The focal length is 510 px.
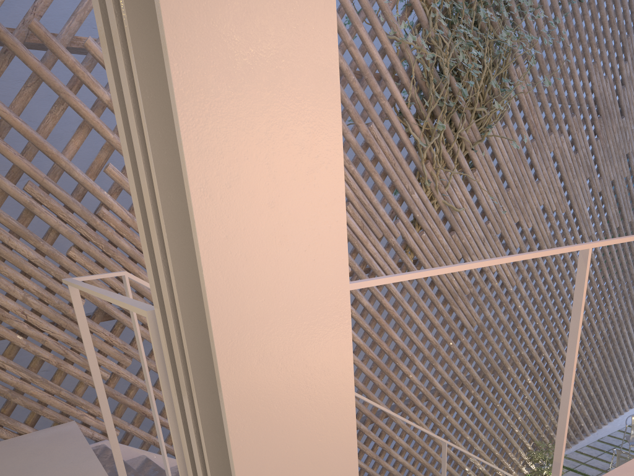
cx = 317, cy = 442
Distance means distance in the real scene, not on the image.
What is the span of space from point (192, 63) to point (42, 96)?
3.07m

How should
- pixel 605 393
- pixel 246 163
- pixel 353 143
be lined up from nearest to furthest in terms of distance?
pixel 246 163 < pixel 353 143 < pixel 605 393

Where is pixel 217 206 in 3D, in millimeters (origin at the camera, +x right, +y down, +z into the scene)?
(-80, -190, 411)

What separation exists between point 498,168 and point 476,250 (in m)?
0.48

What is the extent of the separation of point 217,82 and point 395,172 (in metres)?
2.16

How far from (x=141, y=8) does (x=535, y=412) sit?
3.79 meters

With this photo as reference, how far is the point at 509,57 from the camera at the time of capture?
248cm

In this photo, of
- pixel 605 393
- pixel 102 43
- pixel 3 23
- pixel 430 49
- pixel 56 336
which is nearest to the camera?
pixel 102 43

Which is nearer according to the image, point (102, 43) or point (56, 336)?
point (102, 43)

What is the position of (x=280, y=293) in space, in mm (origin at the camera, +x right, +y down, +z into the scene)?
(-34, -136, 465)

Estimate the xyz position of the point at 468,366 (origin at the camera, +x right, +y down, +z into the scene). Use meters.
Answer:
(0.90, -0.46, 3.04)

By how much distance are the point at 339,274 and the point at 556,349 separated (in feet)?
12.5

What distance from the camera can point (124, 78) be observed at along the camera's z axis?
0.44 metres

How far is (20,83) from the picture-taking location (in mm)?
2601

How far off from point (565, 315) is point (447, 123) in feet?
5.75

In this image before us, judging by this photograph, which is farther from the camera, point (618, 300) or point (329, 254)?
point (618, 300)

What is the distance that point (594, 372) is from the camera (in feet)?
14.1

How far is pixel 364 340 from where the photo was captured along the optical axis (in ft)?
8.28

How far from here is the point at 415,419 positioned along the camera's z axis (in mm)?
2864

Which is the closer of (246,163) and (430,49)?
(246,163)

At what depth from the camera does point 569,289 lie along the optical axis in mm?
3567

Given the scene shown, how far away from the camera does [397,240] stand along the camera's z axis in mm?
4169

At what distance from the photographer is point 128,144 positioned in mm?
483
